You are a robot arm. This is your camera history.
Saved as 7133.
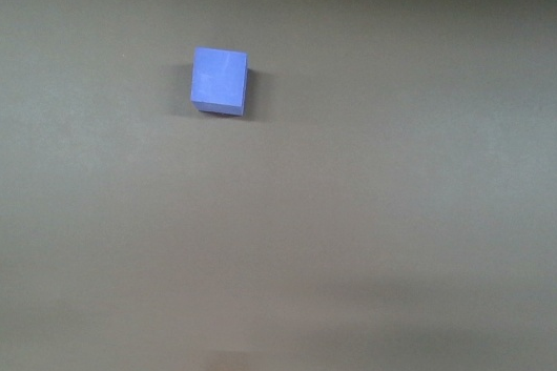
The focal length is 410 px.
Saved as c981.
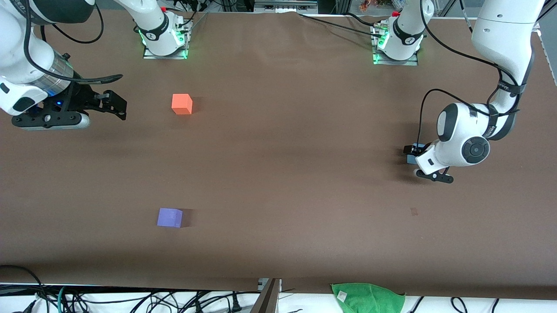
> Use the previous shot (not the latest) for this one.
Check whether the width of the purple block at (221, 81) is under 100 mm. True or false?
True
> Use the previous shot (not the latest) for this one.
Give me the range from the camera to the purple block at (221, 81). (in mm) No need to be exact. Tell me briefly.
463 mm.
